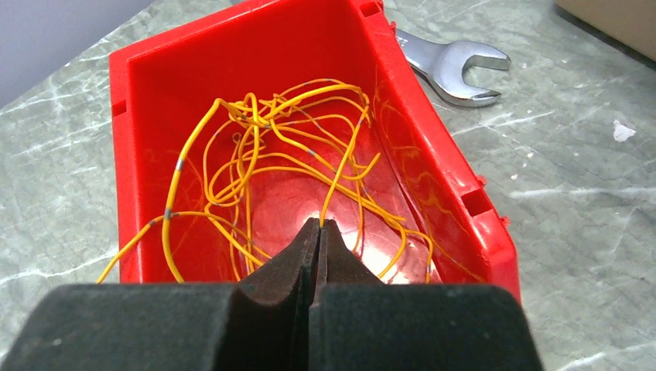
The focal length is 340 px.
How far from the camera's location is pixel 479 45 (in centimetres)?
20.3

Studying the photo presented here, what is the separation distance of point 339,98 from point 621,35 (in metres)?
0.160

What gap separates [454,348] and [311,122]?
18.6 centimetres

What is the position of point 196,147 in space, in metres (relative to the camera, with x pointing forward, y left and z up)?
(0.176, 0.073, 0.019)

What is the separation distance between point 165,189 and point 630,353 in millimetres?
210

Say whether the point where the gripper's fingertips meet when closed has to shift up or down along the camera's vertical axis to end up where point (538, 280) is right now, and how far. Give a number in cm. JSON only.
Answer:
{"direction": "down", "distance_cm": 2.8}

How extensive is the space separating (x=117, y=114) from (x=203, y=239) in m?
0.065

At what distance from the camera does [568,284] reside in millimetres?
156

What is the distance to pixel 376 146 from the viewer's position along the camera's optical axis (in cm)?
19.4

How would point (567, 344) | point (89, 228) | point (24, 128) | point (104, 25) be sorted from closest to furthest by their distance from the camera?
point (567, 344) < point (89, 228) < point (24, 128) < point (104, 25)

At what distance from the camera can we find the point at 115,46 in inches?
10.90

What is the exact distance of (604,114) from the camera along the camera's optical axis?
7.18 inches

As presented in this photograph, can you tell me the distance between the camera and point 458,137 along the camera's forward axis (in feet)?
0.632

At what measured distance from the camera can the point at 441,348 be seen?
0.029 metres

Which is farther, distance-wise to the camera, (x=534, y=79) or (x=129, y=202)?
(x=534, y=79)

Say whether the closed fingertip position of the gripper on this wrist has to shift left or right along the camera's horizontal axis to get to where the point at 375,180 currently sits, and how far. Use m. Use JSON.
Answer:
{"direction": "right", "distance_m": 0.029}

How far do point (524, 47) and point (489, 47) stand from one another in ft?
0.084

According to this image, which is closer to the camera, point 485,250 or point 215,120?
point 485,250

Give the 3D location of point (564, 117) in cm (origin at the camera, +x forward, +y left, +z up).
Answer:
(18.6, -12.9, 3.7)

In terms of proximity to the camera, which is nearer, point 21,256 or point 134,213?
point 134,213

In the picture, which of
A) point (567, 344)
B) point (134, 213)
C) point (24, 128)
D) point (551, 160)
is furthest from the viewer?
point (24, 128)

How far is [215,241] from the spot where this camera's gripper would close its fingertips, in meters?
0.056

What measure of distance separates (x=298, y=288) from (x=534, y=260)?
0.138 metres

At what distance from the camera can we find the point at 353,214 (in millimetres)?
183

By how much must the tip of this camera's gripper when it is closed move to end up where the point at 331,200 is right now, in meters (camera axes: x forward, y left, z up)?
(0.040, -0.004, 0.009)

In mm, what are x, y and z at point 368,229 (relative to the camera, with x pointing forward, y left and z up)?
(179, -18, -24)

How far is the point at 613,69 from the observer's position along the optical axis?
0.626ft
